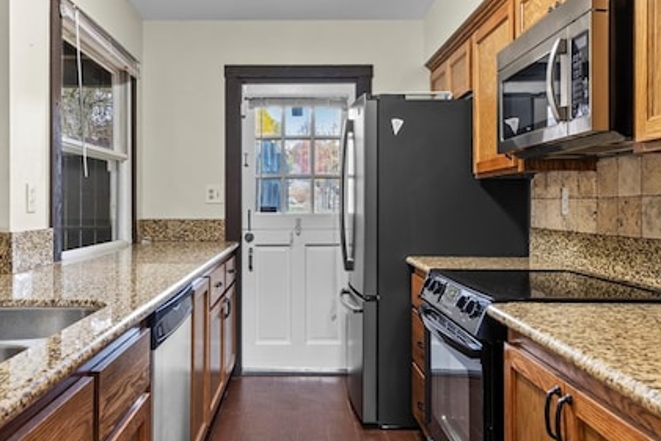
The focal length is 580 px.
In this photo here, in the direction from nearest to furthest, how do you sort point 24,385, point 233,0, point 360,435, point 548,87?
point 24,385 < point 548,87 < point 360,435 < point 233,0

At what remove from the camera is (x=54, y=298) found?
1.61 metres

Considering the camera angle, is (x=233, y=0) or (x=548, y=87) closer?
(x=548, y=87)

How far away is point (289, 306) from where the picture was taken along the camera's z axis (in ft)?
13.3

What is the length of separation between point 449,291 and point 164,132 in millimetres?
2476

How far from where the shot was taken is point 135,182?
374cm

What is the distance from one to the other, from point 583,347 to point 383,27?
318cm

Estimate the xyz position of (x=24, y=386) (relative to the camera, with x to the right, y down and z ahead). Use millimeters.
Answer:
(-465, 253, 858)

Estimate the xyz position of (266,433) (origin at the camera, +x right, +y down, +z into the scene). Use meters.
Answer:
(-0.33, 1.07, 2.95)

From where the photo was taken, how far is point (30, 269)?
217 centimetres

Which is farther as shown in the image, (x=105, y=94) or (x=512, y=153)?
(x=105, y=94)

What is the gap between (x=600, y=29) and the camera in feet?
5.40

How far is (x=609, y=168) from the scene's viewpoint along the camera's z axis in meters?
2.29

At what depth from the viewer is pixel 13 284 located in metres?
1.85

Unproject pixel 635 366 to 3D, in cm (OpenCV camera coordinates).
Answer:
(54, 26, 110)

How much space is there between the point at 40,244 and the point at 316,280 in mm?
2126

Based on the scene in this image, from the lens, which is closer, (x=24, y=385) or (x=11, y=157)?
(x=24, y=385)

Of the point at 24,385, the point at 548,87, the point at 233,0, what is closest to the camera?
the point at 24,385

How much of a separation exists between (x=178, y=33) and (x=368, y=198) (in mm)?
1930

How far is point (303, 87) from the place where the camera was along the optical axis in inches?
158

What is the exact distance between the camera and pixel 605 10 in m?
1.64

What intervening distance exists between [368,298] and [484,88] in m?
1.18

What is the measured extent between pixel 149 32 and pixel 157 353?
2.83 m
